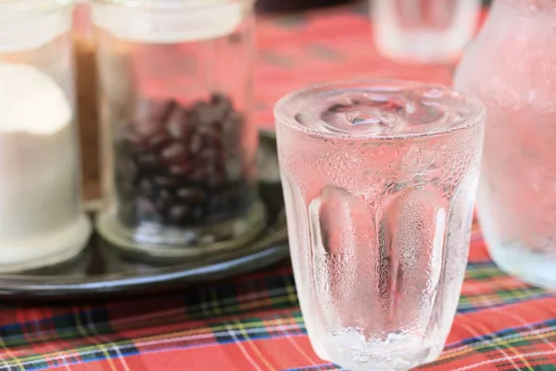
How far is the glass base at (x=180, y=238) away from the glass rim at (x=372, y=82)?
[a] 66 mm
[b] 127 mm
[b] 127 mm
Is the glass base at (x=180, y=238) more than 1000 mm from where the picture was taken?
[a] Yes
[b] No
[b] No
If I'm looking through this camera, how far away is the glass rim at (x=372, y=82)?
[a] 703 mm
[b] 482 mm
[b] 482 mm
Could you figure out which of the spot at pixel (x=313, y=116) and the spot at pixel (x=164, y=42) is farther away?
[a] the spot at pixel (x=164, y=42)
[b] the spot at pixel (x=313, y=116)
[a] the spot at pixel (x=164, y=42)
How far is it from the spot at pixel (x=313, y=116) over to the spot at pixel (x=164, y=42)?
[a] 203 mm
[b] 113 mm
[b] 113 mm
